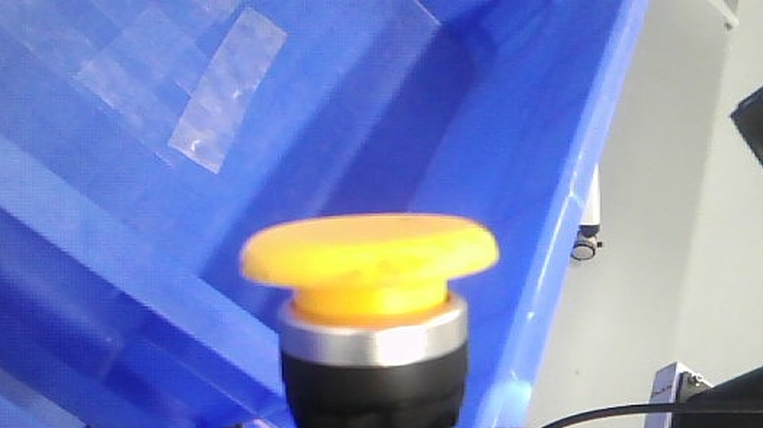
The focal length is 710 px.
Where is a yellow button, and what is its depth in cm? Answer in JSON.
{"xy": [358, 269], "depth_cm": 8.7}
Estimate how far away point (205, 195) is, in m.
0.391
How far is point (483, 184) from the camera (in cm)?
37.5
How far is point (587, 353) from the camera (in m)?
1.553
